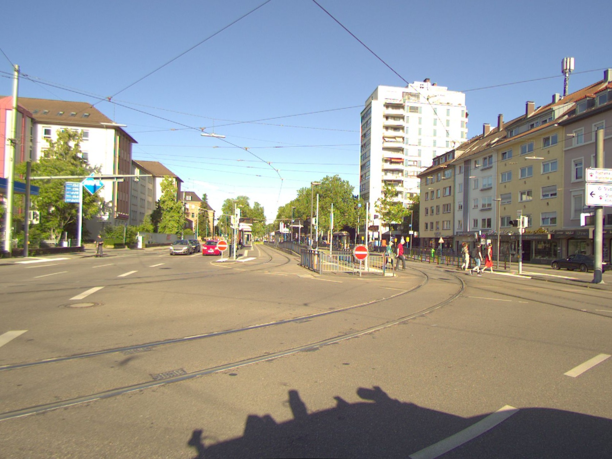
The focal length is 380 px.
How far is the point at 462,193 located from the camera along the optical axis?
57285mm

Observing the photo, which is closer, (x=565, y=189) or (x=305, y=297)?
(x=305, y=297)

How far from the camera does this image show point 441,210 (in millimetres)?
64117

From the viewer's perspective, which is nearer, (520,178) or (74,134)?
(520,178)

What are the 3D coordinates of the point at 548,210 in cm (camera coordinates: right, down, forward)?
(2656, -201, 4121)

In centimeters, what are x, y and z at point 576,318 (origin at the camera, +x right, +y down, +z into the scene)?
(532, 169, 737)

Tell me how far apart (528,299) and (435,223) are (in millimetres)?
59006

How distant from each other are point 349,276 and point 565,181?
3570cm

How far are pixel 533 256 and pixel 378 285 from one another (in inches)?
1530

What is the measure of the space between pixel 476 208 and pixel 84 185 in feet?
168

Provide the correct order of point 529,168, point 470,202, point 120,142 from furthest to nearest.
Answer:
point 120,142, point 470,202, point 529,168

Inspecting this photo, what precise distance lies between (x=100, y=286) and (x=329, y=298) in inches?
235

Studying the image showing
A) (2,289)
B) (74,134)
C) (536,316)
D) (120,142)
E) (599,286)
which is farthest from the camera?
(120,142)

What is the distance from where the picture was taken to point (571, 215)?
37976 millimetres

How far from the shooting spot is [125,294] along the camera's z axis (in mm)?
8562

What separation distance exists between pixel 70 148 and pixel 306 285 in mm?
50463

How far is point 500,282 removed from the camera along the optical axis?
14539 millimetres

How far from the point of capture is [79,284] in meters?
10.5

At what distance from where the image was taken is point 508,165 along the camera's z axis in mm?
47573

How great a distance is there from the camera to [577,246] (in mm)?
38500

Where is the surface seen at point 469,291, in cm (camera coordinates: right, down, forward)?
(486, 178, 1116)

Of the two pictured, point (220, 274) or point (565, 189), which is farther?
point (565, 189)

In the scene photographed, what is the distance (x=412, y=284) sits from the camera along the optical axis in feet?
42.2
